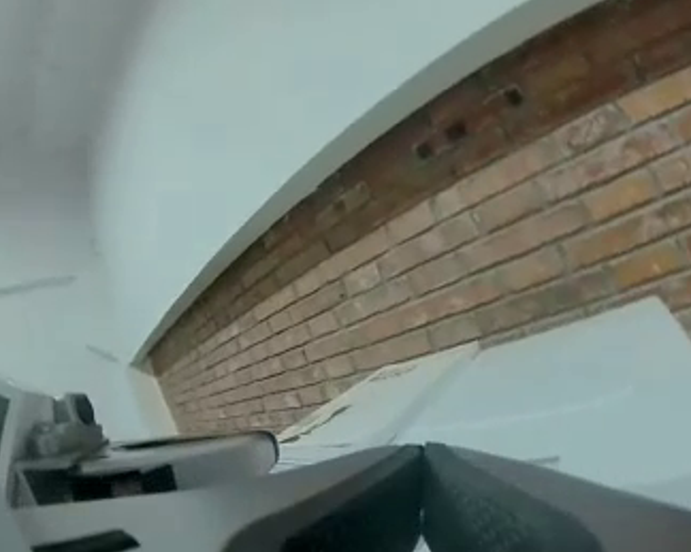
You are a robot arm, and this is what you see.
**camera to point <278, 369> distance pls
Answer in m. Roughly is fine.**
1.08 metres.

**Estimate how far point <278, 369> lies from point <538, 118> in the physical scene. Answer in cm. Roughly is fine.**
102 centimetres.

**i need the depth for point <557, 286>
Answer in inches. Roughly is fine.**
18 inches.

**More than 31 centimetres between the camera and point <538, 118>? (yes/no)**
Yes.

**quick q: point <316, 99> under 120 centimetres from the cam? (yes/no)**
Yes.

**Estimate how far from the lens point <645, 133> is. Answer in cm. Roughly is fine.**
33 centimetres.

